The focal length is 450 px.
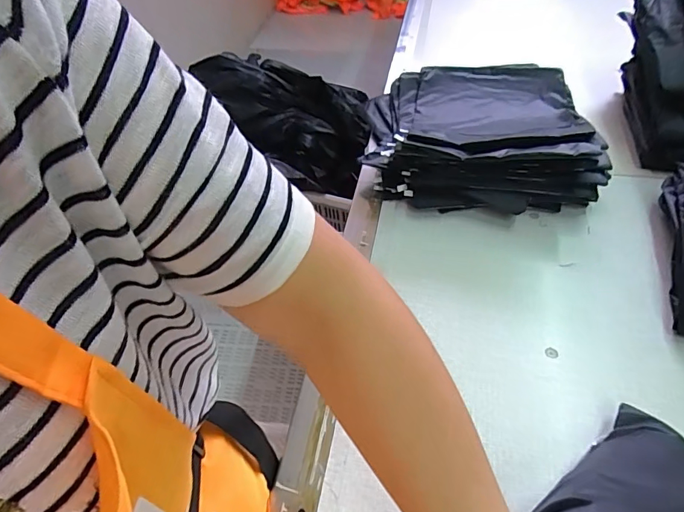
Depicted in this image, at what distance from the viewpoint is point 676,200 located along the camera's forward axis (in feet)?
2.11

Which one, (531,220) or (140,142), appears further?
(531,220)

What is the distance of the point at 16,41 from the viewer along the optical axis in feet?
0.48

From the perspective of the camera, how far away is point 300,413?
1.647 ft

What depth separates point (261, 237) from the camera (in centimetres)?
22.0

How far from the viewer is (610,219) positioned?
689 mm

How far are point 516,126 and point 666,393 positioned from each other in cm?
44.4

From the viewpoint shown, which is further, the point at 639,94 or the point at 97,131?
the point at 639,94

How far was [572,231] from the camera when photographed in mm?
673

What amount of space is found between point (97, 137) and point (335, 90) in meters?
1.61

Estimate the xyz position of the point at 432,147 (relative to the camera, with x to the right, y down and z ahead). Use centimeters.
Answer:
(13.7, -16.3, 68.0)

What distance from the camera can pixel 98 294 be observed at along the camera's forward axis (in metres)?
0.19

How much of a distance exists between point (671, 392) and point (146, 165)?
0.57 m

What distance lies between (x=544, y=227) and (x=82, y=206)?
2.147 ft

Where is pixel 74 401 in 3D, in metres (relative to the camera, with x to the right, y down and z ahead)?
(-0.102, 0.055, 0.171)

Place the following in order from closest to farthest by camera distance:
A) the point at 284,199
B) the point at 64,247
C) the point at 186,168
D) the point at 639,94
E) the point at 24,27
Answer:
the point at 24,27
the point at 64,247
the point at 186,168
the point at 284,199
the point at 639,94

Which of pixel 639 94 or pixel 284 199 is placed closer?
pixel 284 199

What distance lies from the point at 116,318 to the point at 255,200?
82mm

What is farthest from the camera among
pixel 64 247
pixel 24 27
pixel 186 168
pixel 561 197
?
pixel 561 197

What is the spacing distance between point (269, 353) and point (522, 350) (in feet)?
1.28

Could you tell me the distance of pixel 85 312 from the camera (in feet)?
0.61

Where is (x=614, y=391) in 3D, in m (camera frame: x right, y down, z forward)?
(0.299, 0.148, 0.494)

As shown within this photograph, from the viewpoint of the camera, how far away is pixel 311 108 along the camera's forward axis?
1714 millimetres
